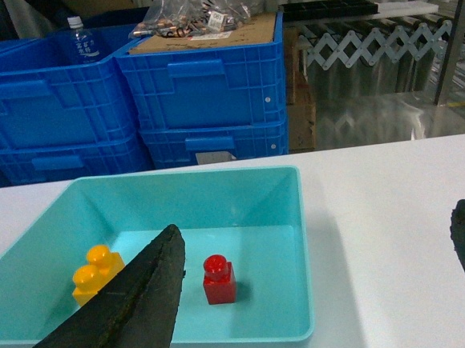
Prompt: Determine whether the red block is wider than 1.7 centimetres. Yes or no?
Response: yes

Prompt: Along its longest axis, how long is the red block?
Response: 5.6 centimetres end to end.

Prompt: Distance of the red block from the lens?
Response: Approximately 36.0 centimetres.

